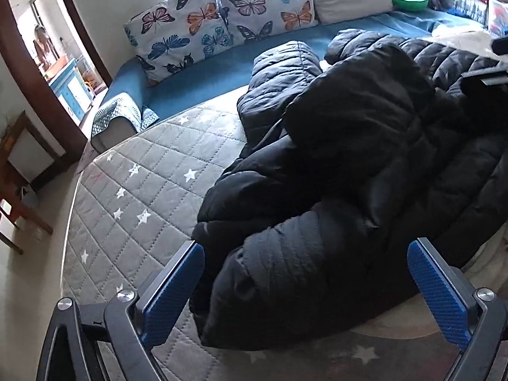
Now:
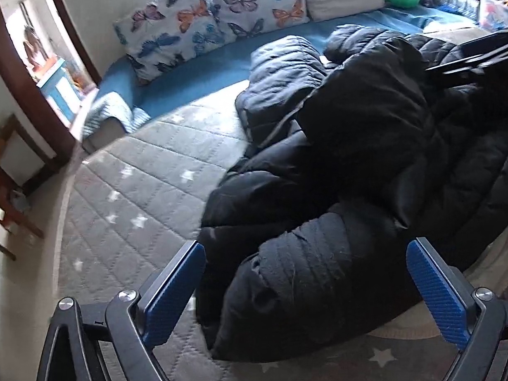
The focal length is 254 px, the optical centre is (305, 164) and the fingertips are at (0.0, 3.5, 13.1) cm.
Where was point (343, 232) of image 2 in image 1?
[317, 229]
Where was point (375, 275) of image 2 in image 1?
[347, 270]
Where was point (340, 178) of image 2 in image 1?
[321, 179]
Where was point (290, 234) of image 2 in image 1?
[272, 230]
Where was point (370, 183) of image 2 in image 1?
[351, 185]
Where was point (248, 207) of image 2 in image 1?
[237, 205]
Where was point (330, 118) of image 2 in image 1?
[313, 124]
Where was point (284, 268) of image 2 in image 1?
[263, 259]
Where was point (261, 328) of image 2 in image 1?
[243, 315]
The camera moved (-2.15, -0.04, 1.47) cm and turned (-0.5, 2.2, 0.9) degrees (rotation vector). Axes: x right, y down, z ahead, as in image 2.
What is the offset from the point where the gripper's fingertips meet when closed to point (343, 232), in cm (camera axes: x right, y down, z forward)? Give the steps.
In image 1: (317, 229)
Lens distortion: small
Without the rotation = (317, 229) rotated by (0.5, -2.2, -0.9) degrees = (308, 226)
Shift in x = 308 − 343 = -35 px
Pixels from centre = 308 − 305 = 3 px
Depth = (focal length × move right − pixels from centre × move ahead) ÷ shift = (254 × (-2.15) − 3 × 1.47) ÷ (-35) = (-546.1 − 4.41) ÷ (-35) = -550.51 ÷ (-35) = 15.7 cm
Right of the camera = (x − centre x) × depth ÷ focal length = (343 − 305) × 15.7 ÷ 254 = 2.3 cm
Down from the camera = (y − centre y) × depth ÷ focal length = (232 − 164) × 15.7 ÷ 254 = 4.2 cm
Offset = (right, down, depth) − fingertips = (2.3, 4.2, 15.7) − (0.0, 3.5, 13.1) = (2.3, 0.7, 2.6) cm
Would closing now pinch that exact spot? no
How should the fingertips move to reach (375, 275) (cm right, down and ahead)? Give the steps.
In image 1: (347, 270)
Lens distortion: too large to triangulate
Depth ≈ 15.4 cm
Right of the camera ≈ 4.6 cm
Down from the camera ≈ 7.4 cm
Offset = (right, down, depth) − fingertips = (4.6, 7.4, 15.4) − (0.0, 3.5, 13.1) = (4.6, 3.9, 2.3) cm
Would closing now pinch that exact spot? no
